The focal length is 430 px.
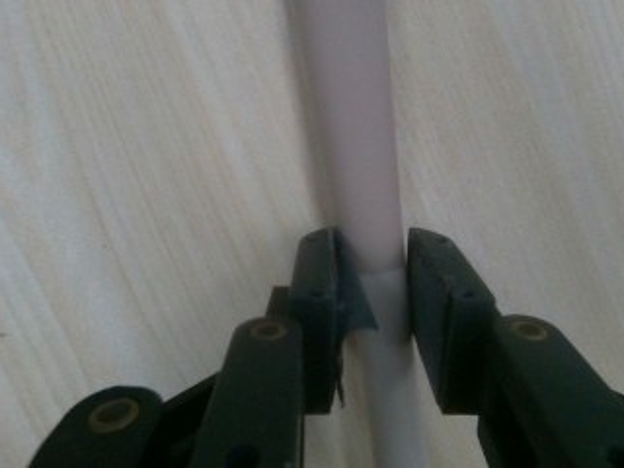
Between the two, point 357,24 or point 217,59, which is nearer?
point 357,24

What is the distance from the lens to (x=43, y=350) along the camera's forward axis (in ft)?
0.38

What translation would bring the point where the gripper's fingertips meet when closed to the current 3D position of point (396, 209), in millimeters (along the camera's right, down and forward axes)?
(4, -12, -23)

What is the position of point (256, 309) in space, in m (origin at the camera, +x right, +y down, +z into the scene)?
(-0.015, 0.020, 0.116)

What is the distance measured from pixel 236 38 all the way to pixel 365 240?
67 mm

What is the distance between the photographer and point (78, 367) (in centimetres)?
11.5

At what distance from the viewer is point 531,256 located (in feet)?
0.39

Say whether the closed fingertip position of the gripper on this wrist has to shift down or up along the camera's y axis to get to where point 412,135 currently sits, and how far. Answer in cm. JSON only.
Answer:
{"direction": "up", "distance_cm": 3.4}

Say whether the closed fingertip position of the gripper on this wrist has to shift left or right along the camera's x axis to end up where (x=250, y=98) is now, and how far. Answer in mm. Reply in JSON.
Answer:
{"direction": "left", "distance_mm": 31}

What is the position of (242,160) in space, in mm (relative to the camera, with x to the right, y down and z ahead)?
(-18, -20, 114)

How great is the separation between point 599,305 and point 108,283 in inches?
5.43

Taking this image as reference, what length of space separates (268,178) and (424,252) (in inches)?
1.95

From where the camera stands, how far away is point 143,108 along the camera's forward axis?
0.371ft

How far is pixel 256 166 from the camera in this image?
4.51 inches

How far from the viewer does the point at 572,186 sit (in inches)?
4.62

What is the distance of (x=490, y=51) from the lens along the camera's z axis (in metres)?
0.12

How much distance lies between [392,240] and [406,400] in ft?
0.12

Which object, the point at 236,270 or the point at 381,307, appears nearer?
the point at 381,307

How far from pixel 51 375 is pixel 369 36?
11.5 cm

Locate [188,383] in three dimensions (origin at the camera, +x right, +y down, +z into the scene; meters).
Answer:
(-0.033, 0.040, 0.116)

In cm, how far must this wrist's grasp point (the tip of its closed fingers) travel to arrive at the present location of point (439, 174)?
3.1

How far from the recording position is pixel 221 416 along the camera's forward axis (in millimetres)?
52

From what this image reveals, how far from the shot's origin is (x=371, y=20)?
0.09 m

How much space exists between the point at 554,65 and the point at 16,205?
15.1 centimetres

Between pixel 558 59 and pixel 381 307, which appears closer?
pixel 381 307
